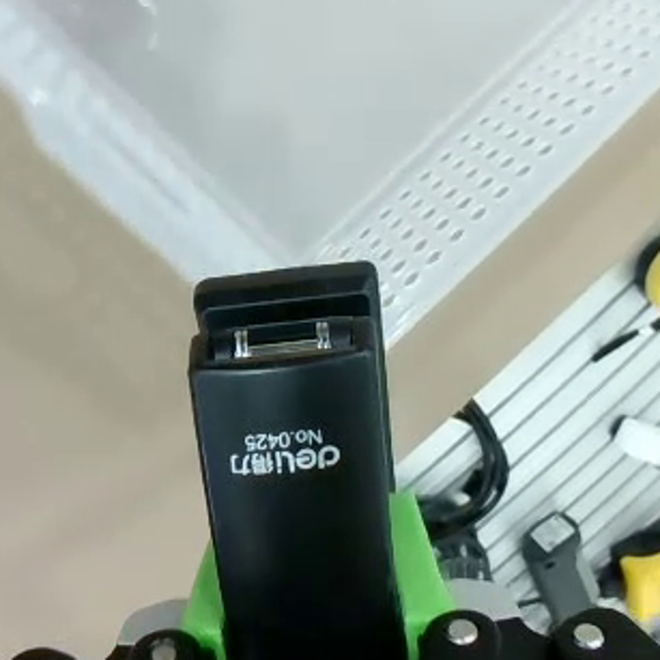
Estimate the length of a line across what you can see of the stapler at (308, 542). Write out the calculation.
Physical size ≈ 2.7 cm
Endpoints: (212, 551), (392, 535)
Size in pixels = √((392 - 212)² + (551 - 535)²) = 181 px
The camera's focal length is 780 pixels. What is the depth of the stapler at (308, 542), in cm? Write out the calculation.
Depth = focal length · physical size / size in pixels = 780 · 2.7 / 181 = 11.6 cm
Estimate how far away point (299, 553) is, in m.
0.11
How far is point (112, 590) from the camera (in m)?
0.41
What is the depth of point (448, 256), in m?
0.28
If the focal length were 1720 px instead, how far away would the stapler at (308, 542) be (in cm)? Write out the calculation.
Depth = focal length · physical size / size in pixels = 1720 · 2.7 / 181 = 25.7 cm
